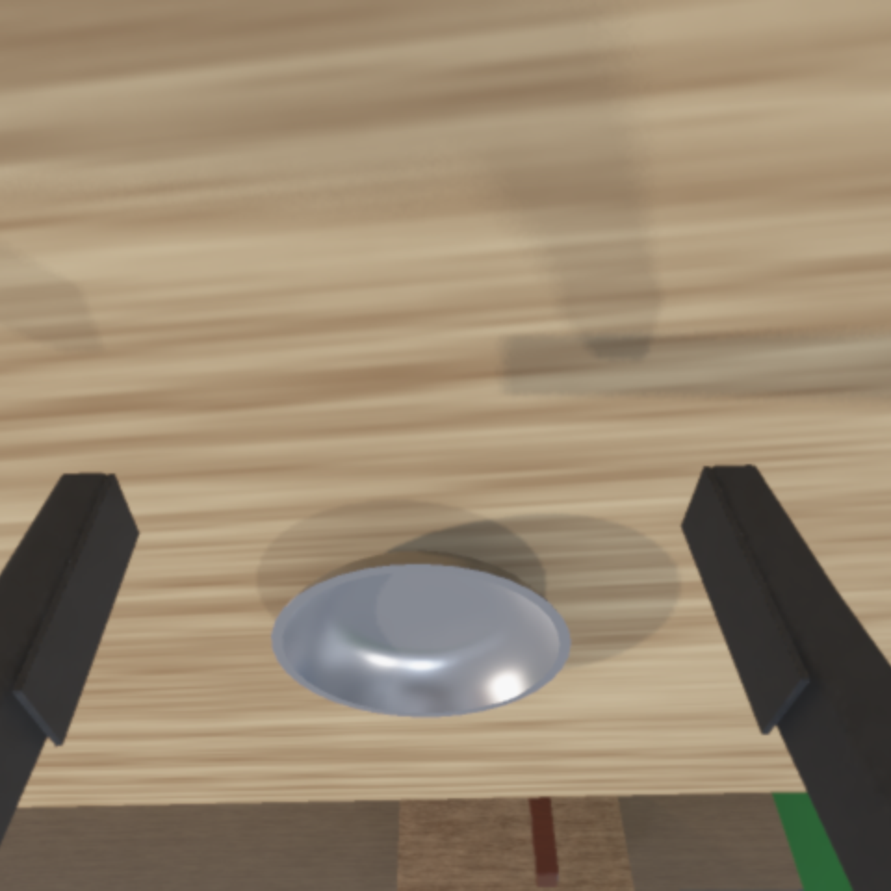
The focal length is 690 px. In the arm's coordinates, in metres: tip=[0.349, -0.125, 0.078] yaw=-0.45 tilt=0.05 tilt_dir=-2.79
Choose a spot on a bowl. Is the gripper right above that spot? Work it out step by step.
Bowl: pixel (420, 635)
Going straight down, the gripper lands at: (414, 362)
Gap right in the image ≈ 0.002 m
Gap up in the image ≈ -0.100 m
Image right, in the arm's axes = (cos(yaw), sin(yaw)) = (cos(-0.45), sin(-0.45)) = (0.900, -0.435)
Image up, in the arm's axes = (-sin(yaw), cos(yaw)) = (0.435, 0.900)
Move = gap right × image right + gap up × image up = 0.002 × (0.900, -0.435) + (-0.100) × (0.435, 0.900) = (-0.042, -0.091) m
Target = tip + move = (0.349, -0.125) + (-0.042, -0.091) = (0.307, -0.216) m
Length of the move = √((-0.042)² + (-0.091)²) = 0.100 m
Lined up (within 0.02 m)? 0.100 ≥ 0.02, so no
